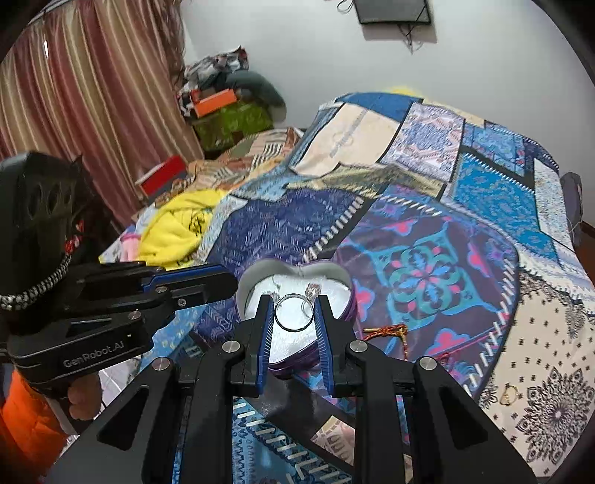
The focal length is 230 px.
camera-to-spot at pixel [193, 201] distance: 48.8 cm.
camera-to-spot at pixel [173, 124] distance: 143.9 cm.
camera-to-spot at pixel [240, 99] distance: 130.8 cm.
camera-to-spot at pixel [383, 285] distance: 19.6 cm.
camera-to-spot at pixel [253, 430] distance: 12.9 cm.
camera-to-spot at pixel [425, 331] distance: 15.9 cm.
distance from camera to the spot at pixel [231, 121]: 134.1 cm.
